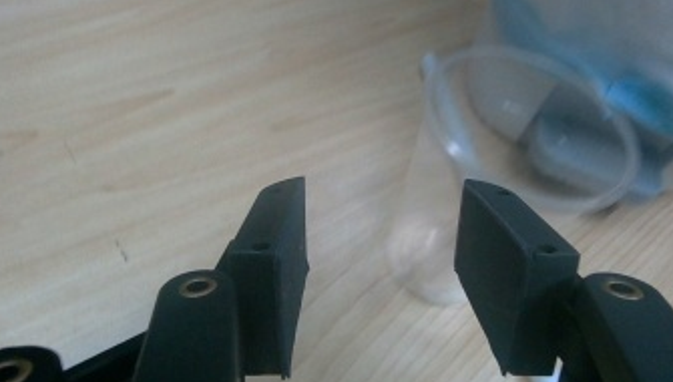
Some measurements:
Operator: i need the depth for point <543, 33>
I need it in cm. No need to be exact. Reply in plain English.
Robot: The distance between the lens and point <543, 33> is 20 centimeters.
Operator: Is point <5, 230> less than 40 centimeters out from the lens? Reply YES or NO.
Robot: YES
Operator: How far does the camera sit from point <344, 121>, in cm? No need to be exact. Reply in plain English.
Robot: Point <344, 121> sits 26 centimeters from the camera.
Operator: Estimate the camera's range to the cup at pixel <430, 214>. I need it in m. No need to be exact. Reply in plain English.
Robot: The camera is separated from the cup at pixel <430, 214> by 0.23 meters.
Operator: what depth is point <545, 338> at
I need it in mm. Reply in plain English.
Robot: The depth of point <545, 338> is 77 millimeters.
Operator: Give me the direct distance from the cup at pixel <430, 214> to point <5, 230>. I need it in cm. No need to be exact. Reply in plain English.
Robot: Straight-line distance, the cup at pixel <430, 214> to point <5, 230>: 20 centimeters.
